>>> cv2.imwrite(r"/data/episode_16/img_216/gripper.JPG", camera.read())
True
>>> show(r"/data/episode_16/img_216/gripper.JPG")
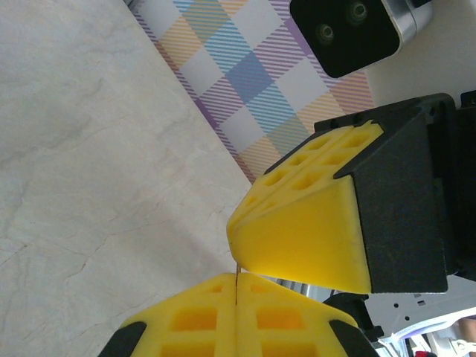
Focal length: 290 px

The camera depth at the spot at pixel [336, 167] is 3.4 inches.
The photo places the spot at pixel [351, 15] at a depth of 4.4 inches.
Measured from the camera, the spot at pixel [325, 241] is 3.2 inches away.
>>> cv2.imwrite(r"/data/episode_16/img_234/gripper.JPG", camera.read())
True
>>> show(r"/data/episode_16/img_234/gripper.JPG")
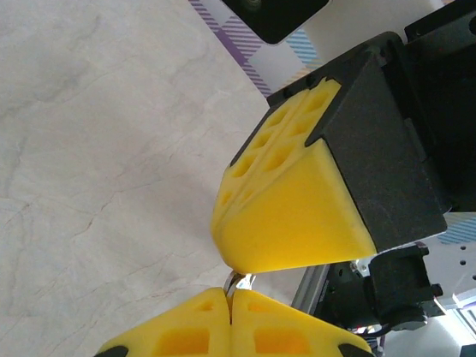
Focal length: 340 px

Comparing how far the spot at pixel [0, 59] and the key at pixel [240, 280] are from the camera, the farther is the spot at pixel [0, 59].
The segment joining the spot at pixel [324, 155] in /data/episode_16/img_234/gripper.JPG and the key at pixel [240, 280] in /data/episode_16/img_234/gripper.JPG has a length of 1.6 inches.
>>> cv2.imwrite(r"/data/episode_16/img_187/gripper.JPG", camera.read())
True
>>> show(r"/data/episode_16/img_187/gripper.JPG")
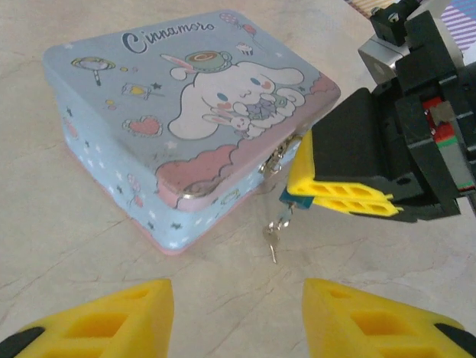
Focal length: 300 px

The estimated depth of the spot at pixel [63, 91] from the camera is 6.6 inches.
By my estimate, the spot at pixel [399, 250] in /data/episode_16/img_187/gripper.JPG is 10.0 inches from the camera.
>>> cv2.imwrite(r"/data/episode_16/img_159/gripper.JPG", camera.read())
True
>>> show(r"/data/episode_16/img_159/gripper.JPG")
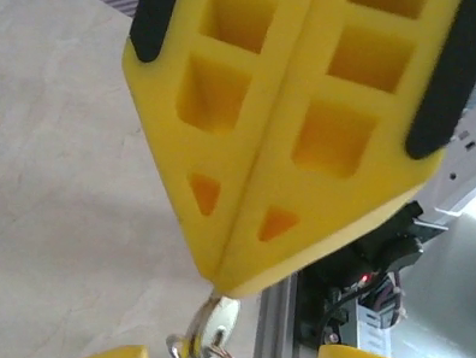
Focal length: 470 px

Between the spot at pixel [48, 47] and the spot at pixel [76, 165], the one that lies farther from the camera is the spot at pixel [48, 47].
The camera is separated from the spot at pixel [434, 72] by 2.6 inches.
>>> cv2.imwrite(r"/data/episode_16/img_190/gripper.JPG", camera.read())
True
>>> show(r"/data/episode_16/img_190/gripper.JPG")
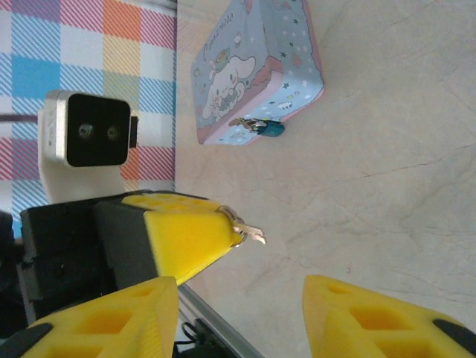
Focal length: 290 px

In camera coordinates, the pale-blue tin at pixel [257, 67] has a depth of 11.3 inches.
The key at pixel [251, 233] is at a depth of 5.3 inches.
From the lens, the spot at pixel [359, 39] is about 10.7 inches away.
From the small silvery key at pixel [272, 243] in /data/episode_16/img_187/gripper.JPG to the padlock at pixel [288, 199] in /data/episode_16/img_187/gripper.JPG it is 1.8 inches.
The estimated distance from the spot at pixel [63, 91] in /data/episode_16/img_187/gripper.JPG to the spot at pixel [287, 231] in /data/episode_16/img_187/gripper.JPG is 6.9 inches.
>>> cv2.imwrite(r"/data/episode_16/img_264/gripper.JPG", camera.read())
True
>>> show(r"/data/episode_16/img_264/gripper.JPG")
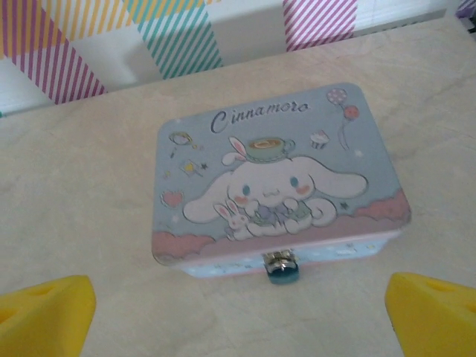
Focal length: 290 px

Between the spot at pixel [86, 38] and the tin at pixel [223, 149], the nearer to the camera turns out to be the tin at pixel [223, 149].
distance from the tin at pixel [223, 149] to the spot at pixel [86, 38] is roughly 10.1 inches
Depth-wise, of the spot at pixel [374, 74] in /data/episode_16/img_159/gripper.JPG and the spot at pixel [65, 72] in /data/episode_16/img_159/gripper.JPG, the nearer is the spot at pixel [374, 74] in /data/episode_16/img_159/gripper.JPG.
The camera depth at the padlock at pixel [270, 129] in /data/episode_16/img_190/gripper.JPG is 14.1 inches.
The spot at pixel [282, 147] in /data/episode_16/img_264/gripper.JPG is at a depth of 8.8 inches.
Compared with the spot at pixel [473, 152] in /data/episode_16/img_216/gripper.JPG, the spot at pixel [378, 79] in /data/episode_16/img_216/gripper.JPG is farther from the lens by 1.4 inches.
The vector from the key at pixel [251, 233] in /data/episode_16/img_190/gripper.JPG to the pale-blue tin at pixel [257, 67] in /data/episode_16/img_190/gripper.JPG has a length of 8.1 inches.
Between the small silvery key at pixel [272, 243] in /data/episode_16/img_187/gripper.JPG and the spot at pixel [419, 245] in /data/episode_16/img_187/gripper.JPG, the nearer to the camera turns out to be the small silvery key at pixel [272, 243] in /data/episode_16/img_187/gripper.JPG.
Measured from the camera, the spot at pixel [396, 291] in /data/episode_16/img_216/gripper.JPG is 3.3 inches away.
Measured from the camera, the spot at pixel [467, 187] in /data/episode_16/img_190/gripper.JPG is 7.8 inches away.
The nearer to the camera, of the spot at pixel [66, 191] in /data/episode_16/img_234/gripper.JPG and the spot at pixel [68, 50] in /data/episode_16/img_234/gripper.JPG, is the spot at pixel [66, 191] in /data/episode_16/img_234/gripper.JPG.
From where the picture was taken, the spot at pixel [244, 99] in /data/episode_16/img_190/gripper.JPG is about 12.1 inches away.
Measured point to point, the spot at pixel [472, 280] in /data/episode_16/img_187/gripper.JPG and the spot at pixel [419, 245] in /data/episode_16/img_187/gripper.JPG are 2.0 inches apart.
